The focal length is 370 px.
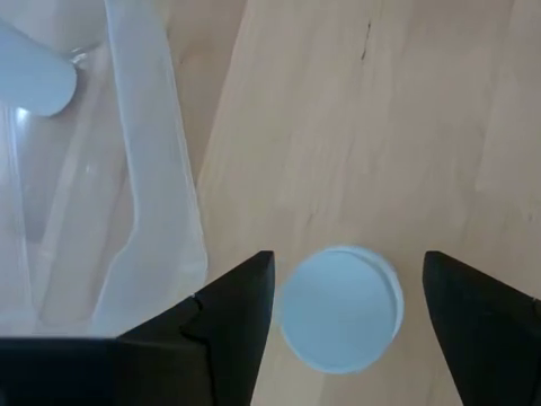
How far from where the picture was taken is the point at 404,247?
16.9cm

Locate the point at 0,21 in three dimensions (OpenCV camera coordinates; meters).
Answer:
(-0.134, -0.091, 0.197)

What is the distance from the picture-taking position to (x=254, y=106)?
0.205 meters

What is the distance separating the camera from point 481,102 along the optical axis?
0.165 metres

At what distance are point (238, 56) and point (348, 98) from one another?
0.230 feet

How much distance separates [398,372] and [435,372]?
16mm

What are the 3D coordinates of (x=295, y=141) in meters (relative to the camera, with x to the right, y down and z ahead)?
(0.014, -0.033, 0.194)

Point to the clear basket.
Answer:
(150,169)

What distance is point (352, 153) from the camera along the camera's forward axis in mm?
183

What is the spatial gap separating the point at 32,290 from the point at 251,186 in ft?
0.507

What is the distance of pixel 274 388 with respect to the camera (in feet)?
0.591

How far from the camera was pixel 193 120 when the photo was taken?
216 millimetres

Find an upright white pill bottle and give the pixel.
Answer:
(339, 307)

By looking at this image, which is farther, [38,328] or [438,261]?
[38,328]

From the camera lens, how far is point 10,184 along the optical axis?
254 mm

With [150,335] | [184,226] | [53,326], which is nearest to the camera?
[150,335]

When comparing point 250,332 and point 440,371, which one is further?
point 440,371

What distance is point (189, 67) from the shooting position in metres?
0.222
